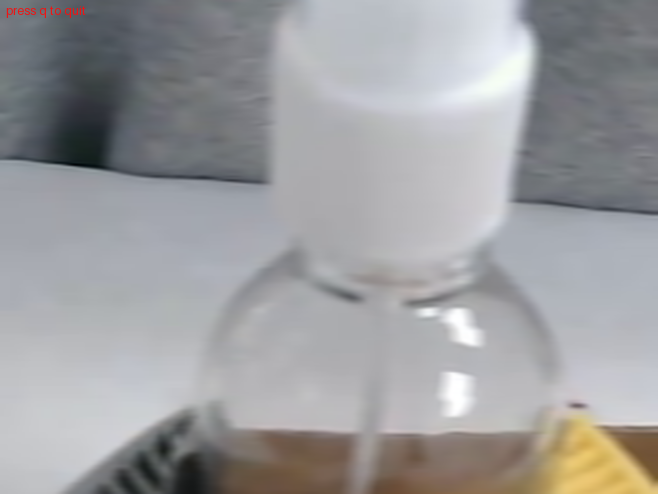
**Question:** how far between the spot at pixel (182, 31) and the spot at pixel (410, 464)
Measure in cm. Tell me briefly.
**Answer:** 25 cm or so.

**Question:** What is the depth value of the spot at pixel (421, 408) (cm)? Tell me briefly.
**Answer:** I'd estimate 10 cm.

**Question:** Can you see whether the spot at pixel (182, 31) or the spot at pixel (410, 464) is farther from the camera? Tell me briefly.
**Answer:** The spot at pixel (182, 31) is the more distant one.

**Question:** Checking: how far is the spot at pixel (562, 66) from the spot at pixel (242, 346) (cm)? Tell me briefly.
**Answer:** Around 26 cm, point to point.

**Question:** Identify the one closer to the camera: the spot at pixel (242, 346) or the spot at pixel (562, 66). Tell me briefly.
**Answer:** The spot at pixel (242, 346), it seems.

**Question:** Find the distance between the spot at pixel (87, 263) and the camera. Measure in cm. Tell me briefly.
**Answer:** I'd say 30 cm.

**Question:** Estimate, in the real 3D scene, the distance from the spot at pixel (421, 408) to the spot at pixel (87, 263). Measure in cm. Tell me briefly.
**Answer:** 23 cm

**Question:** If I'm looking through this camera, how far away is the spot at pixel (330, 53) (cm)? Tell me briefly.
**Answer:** Depth: 9 cm.

